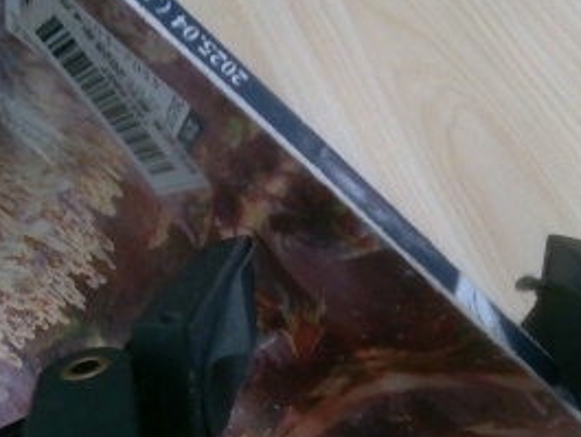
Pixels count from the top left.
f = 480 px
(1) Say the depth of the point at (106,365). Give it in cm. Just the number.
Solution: 6.6
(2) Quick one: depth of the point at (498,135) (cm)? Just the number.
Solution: 19.4
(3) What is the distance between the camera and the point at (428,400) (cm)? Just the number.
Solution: 10.5
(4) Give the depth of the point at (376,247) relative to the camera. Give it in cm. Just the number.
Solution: 9.0
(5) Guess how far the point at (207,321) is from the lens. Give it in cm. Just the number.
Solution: 7.1
